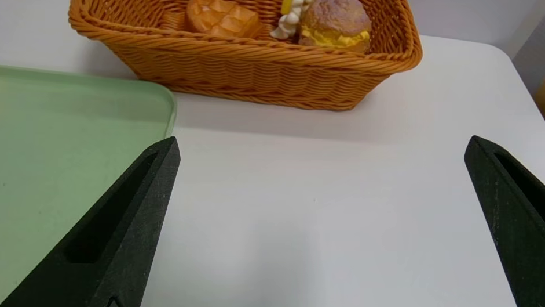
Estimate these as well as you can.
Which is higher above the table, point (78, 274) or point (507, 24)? Point (78, 274)
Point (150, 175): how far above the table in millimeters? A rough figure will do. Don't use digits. One hundred seventy-two millimetres
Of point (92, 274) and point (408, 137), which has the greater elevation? Point (92, 274)
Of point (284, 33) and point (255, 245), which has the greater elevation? Point (284, 33)
